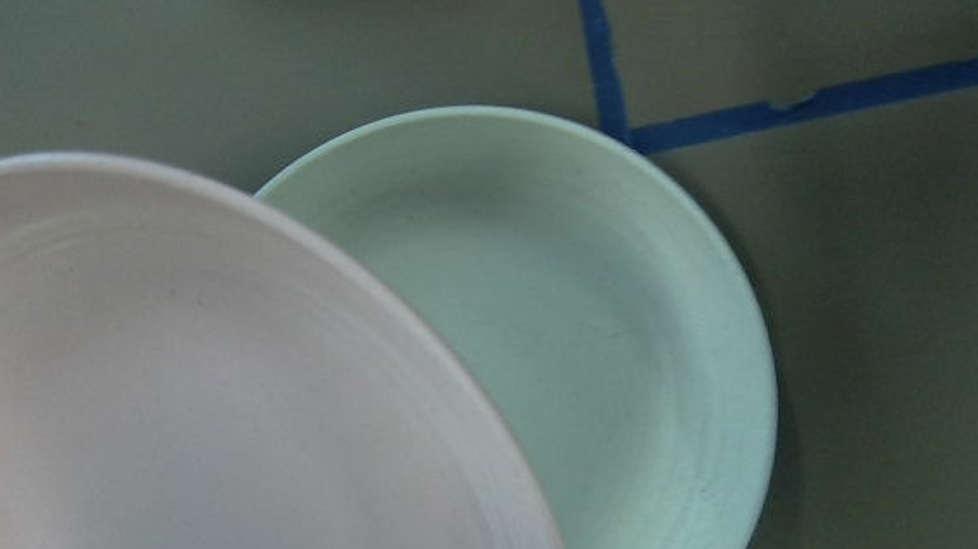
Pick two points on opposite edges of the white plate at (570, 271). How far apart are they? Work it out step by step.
Physical size ≈ 17.7 cm
Edge pixels: (411, 113), (744, 546)
Size in pixels = √((744 - 411)² + (546 - 113)²) = 546 px
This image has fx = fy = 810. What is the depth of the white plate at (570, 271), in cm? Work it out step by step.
Distance = focal length · physical size / size in pixels = 810 · 17.7 / 546 = 26.3 cm
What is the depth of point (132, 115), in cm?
28.6
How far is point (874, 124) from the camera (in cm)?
28.3
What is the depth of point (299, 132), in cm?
28.6
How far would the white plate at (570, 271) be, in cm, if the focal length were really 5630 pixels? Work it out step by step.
Distance = focal length · physical size / size in pixels = 5630 · 17.7 / 546 = 182.5 cm
